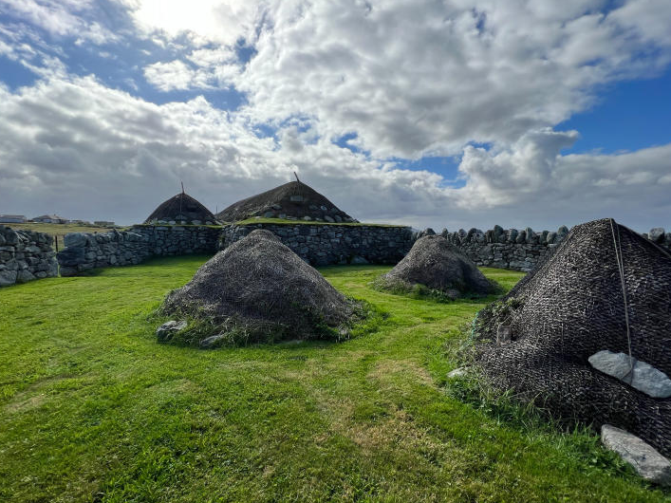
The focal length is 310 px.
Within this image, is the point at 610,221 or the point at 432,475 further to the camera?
the point at 610,221

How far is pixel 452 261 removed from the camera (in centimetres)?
1145

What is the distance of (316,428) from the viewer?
344 cm

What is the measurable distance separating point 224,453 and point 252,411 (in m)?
0.70

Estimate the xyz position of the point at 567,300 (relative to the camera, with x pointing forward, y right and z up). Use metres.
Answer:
(4.46, 3.29, -0.71)

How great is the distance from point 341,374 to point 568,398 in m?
2.91

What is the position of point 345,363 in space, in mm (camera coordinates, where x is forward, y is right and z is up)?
(5253, 169, -1949)

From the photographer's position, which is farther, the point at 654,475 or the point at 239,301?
the point at 239,301

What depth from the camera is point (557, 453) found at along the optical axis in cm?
313

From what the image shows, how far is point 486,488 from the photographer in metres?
2.70

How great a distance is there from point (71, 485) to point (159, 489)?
2.58ft

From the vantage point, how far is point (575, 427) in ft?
10.9

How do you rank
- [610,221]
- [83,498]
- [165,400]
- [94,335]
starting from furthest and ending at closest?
1. [94,335]
2. [610,221]
3. [165,400]
4. [83,498]

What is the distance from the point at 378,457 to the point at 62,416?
145 inches

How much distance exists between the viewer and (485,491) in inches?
106

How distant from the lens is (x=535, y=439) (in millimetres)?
3307

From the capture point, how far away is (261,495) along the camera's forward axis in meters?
2.56

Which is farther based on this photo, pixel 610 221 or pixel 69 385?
pixel 610 221

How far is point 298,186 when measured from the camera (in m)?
28.8

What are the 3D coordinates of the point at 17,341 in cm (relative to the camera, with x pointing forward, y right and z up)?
(574, -617, -175)

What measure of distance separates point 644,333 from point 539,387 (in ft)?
4.74

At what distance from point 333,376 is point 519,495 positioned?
2.67 metres

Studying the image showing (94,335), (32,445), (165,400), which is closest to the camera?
(32,445)
